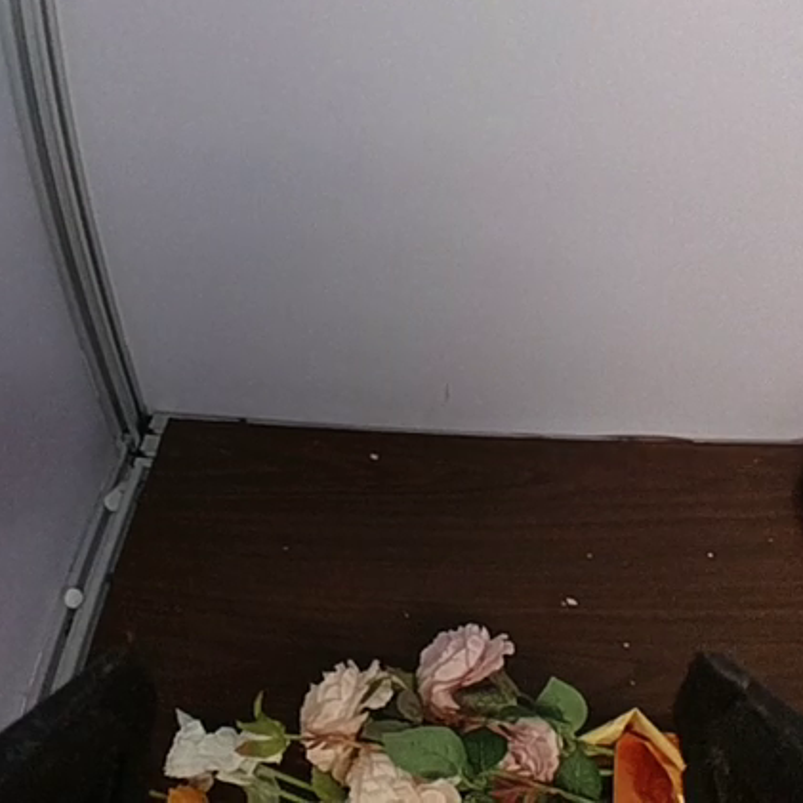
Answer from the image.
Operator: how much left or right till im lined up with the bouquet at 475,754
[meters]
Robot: right by 0.034
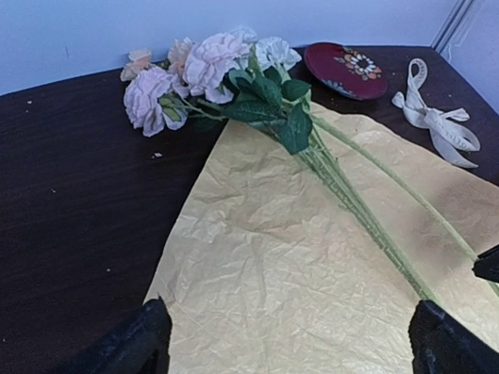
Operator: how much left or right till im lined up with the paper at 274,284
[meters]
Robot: left by 0.015
